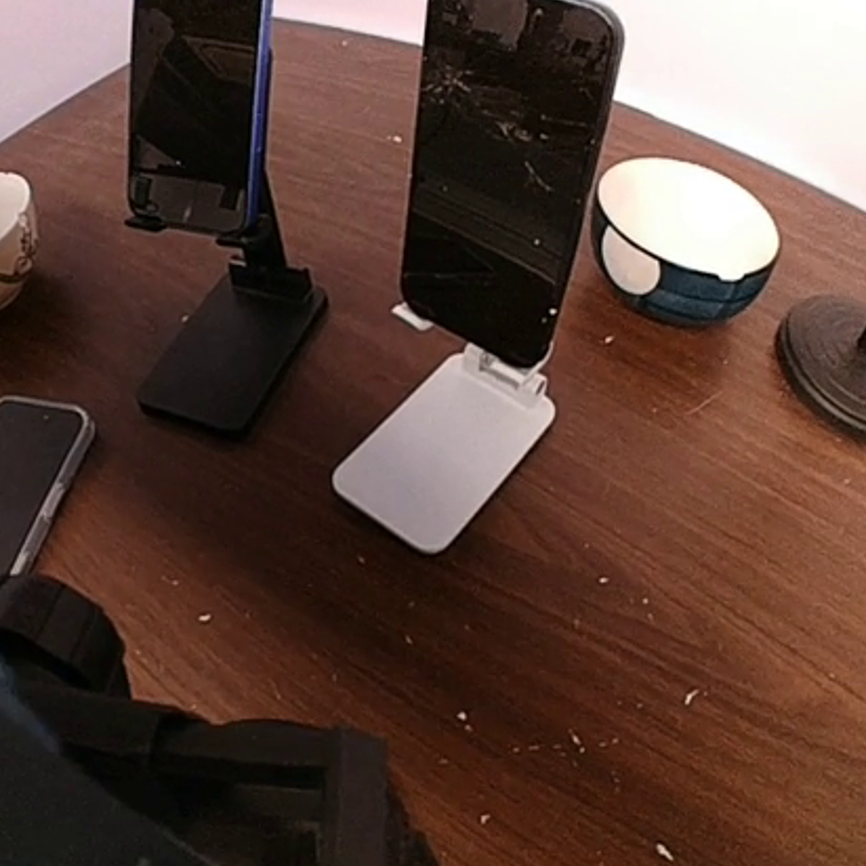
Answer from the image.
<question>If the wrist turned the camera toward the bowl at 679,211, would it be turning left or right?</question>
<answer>right</answer>
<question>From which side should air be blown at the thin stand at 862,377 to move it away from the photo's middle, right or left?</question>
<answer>left</answer>
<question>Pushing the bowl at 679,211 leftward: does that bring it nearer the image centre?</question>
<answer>yes</answer>
